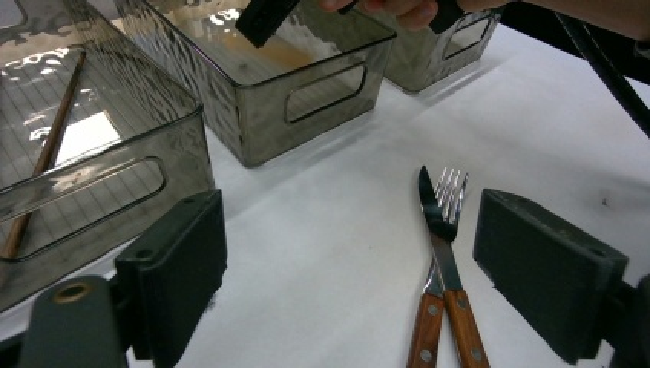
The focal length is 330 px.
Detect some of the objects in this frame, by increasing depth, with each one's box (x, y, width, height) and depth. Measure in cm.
1. transparent gray plastic bin: [0, 0, 215, 310]; 17.0 cm
2. brown wooden stick: [2, 51, 84, 208]; 20.2 cm
3. transparent gray plastic bin: [117, 0, 279, 167]; 24.0 cm
4. transparent gray plastic bin: [373, 8, 130, 86]; 32.4 cm

